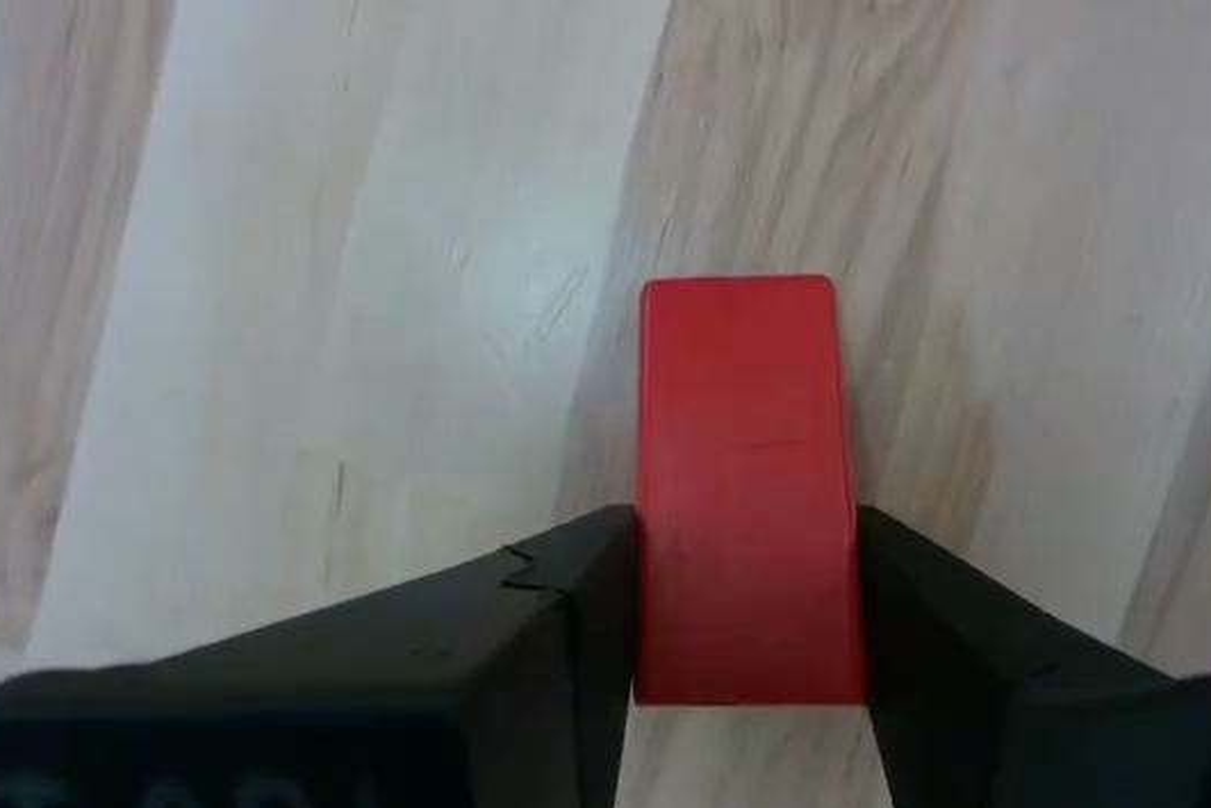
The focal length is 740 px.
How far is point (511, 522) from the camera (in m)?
0.117
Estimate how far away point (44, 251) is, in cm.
13.1
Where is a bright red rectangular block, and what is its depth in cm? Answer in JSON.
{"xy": [747, 513], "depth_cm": 9.3}
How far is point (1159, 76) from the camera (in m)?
0.097
